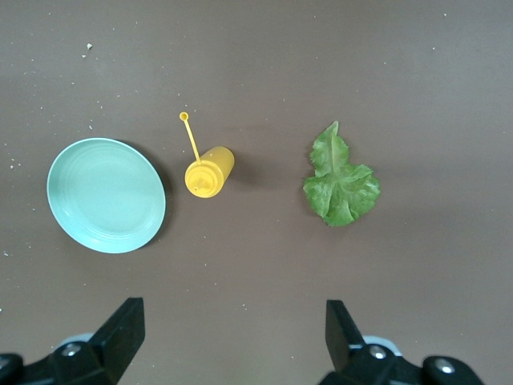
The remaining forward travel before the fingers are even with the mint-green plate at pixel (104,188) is 370 mm.
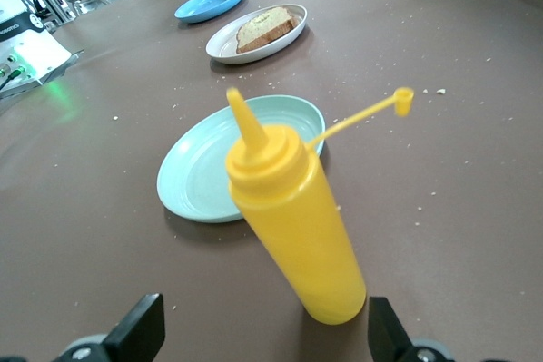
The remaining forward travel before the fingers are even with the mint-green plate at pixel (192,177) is 257 mm.
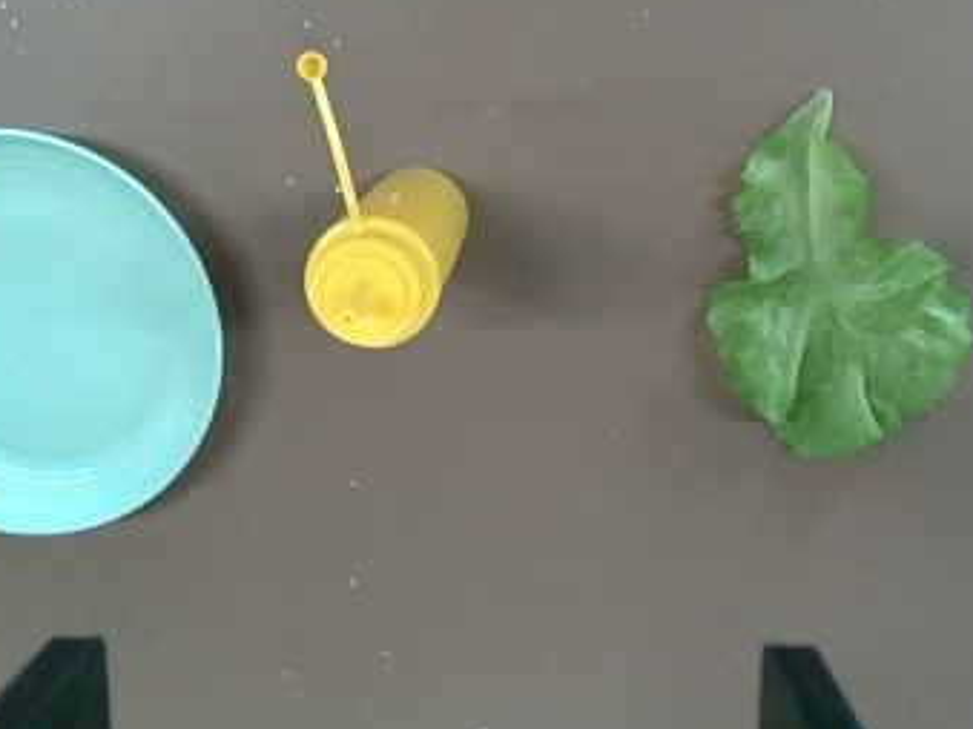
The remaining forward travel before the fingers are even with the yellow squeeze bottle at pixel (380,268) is 218 mm.
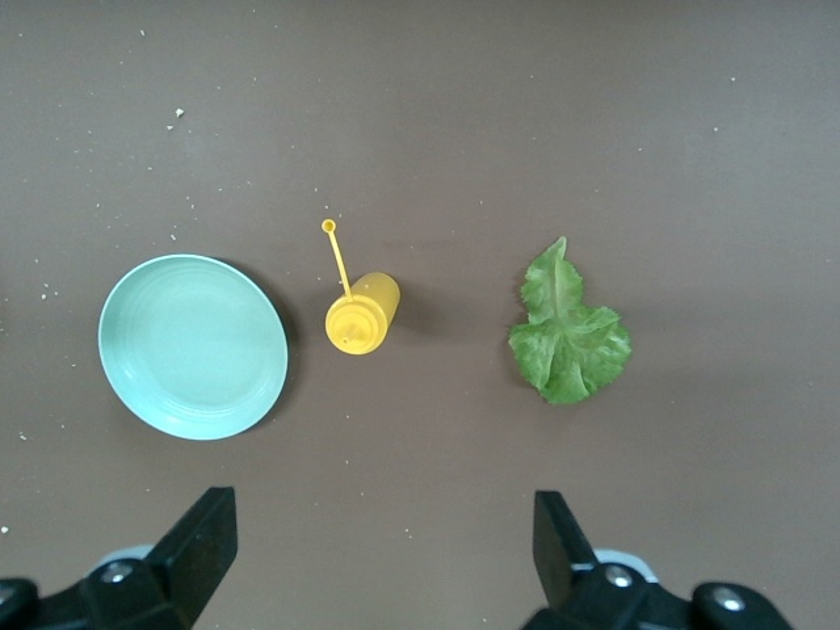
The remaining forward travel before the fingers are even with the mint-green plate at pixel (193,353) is 381 mm.
